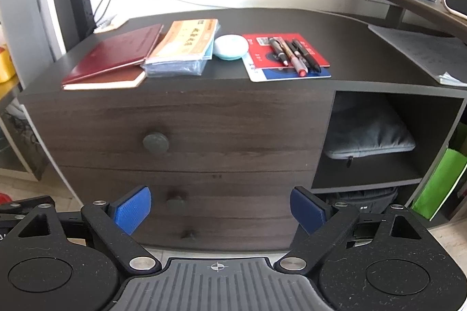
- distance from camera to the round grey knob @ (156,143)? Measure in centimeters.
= 39.9
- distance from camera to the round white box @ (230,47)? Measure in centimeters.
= 37.1
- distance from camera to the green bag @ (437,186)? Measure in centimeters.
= 58.2
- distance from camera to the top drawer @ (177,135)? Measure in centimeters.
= 40.6
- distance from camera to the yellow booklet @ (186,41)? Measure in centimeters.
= 36.2
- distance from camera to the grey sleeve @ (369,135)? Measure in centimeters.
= 52.7
